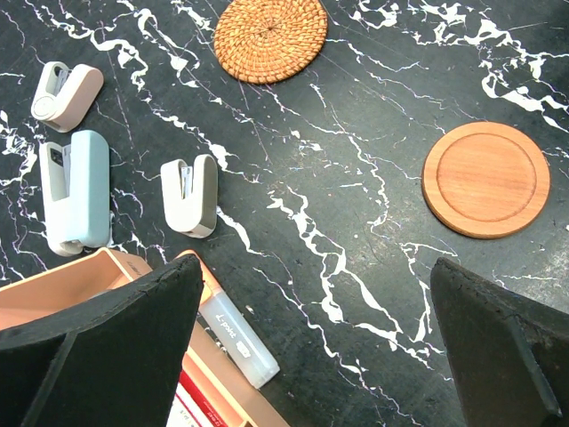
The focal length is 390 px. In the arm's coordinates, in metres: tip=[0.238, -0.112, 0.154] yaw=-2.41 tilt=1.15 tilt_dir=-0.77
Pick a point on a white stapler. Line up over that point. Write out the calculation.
White stapler: pixel (190, 182)
Going straight down, the gripper lands at: (346, 292)
Offset right in the picture: about -0.120 m
Offset up in the picture: about 0.083 m
Picture right, in the arm's axes = (cos(yaw), sin(yaw)) = (cos(-2.41), sin(-2.41)) = (-0.744, -0.668)
Picture up, in the arm's axes = (-sin(yaw), cos(yaw)) = (0.668, -0.744)
Move = offset right * picture right + offset up * picture up = -0.120 * (-0.744, -0.668) + 0.083 * (0.668, -0.744) = (0.145, 0.018) m
Goal = tip + move = (0.238, -0.112) + (0.145, 0.018) = (0.383, -0.094) m
Length of the move = sqrt(0.145^2 + 0.018^2) = 0.146 m
Lined up before the move (within 0.02 m)? 0.146 >= 0.02, so no
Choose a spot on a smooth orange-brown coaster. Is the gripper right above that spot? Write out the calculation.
Smooth orange-brown coaster: pixel (486, 175)
Going straight down, the gripper lands at: (346, 292)
Offset right in the picture: about 0.105 m
Offset up in the picture: about 0.081 m
Picture right, in the arm's axes = (cos(yaw), sin(yaw)) = (cos(-2.41), sin(-2.41)) = (-0.744, -0.668)
Picture up, in the arm's axes = (-sin(yaw), cos(yaw)) = (0.668, -0.744)
Move = offset right * picture right + offset up * picture up = 0.105 * (-0.744, -0.668) + 0.081 * (0.668, -0.744) = (-0.024, -0.130) m
Goal = tip + move = (0.238, -0.112) + (-0.024, -0.130) = (0.214, -0.242) m
Length of the move = sqrt((-0.024)^2 + (-0.130)^2) = 0.132 m
Lined up (within 0.02 m)? 0.132 >= 0.02, so no
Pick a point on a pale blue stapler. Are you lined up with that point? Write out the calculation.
Pale blue stapler: pixel (75, 166)
Going straight down, the gripper lands at: (346, 292)
Offset right in the picture: about -0.224 m
Offset up in the picture: about 0.102 m
Picture right, in the arm's axes = (cos(yaw), sin(yaw)) = (cos(-2.41), sin(-2.41)) = (-0.744, -0.668)
Picture up, in the arm's axes = (-sin(yaw), cos(yaw)) = (0.668, -0.744)
Move = offset right * picture right + offset up * picture up = -0.224 * (-0.744, -0.668) + 0.102 * (0.668, -0.744) = (0.235, 0.074) m
Goal = tip + move = (0.238, -0.112) + (0.235, 0.074) = (0.473, -0.038) m
Length of the move = sqrt(0.235^2 + 0.074^2) = 0.246 m
Lined up (within 0.02 m)? 0.246 >= 0.02, so no
